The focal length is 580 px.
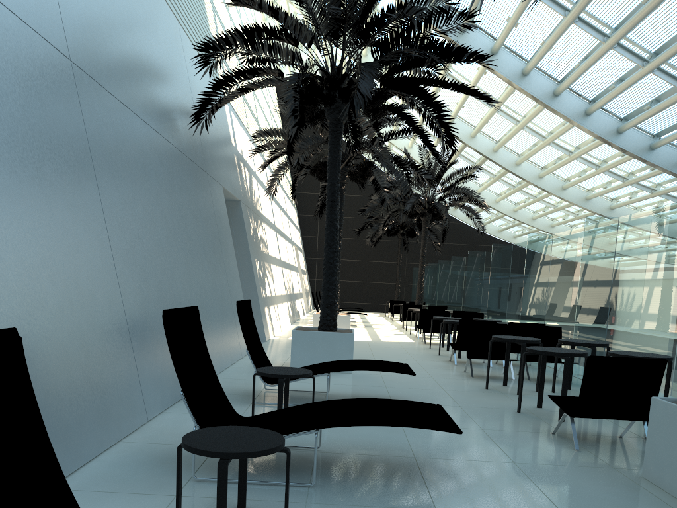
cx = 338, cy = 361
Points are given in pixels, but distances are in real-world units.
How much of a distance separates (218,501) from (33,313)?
6.44 feet

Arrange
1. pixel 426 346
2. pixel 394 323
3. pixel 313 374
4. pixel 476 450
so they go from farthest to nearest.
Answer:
1. pixel 394 323
2. pixel 426 346
3. pixel 313 374
4. pixel 476 450

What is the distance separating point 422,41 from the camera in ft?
25.6

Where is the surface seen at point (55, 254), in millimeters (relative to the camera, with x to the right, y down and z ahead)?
(-2069, -776, 4209)

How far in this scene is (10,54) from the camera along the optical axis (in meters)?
4.05

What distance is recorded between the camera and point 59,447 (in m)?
3.83

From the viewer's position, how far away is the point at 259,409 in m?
6.28

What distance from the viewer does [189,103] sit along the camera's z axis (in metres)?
9.55

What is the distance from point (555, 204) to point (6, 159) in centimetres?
2370

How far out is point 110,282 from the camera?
512 cm

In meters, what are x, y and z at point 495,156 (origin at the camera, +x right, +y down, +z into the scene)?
(5.67, -7.40, 20.82)

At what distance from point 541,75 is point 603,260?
8215 millimetres

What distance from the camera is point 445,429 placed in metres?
3.86

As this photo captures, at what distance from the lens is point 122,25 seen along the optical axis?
6.69m

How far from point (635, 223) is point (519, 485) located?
5864 mm

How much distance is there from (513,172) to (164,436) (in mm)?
19238

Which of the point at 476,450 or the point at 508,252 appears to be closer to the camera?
the point at 476,450

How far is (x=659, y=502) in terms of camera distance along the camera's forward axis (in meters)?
3.98

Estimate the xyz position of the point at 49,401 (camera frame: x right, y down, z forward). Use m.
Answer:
(-1.91, 0.26, 3.81)

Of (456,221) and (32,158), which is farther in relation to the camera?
(456,221)

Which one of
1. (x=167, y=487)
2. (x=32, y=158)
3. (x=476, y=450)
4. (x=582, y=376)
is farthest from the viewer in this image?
(x=582, y=376)

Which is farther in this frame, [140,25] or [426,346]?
[426,346]

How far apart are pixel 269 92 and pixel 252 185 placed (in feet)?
46.5
